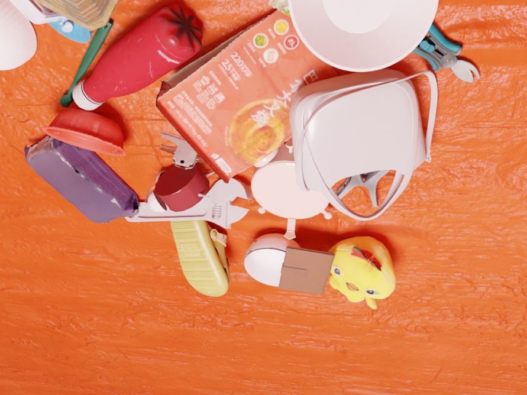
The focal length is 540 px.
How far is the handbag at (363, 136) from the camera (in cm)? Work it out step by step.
Edge pixels: (363, 72), (363, 220)
Actual size across the view ≈ 20.8 cm
Size in the image = 220 - 72 = 148 px
Distance = focal length × actual size / size in the image = 540 × 20.8 / 148 = 75.9 cm
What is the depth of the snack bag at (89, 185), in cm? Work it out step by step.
Edge pixels: (42, 138), (129, 216)
Actual size across the view ≈ 20.8 cm
Size in the image = √((129 - 42)² + (216 - 138)²) = 117 px
Distance = focal length × actual size / size in the image = 540 × 20.8 / 117 = 96.0 cm
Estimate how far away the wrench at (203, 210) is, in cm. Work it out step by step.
Edge pixels: (139, 202), (248, 210)
Actual size across the view ≈ 19.5 cm
Size in the image = √((248 - 139)² + (210 - 202)²) = 109 px
Distance = focal length × actual size / size in the image = 540 × 19.5 / 109 = 96.6 cm
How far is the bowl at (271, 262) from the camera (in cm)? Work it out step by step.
Edge pixels: (282, 233), (256, 280)
Actual size across the view ≈ 10.0 cm
Size in the image = √((282 - 256)² + (280 - 233)²) = 54 px
Distance = focal length × actual size / size in the image = 540 × 10.0 / 54 = 100.0 cm
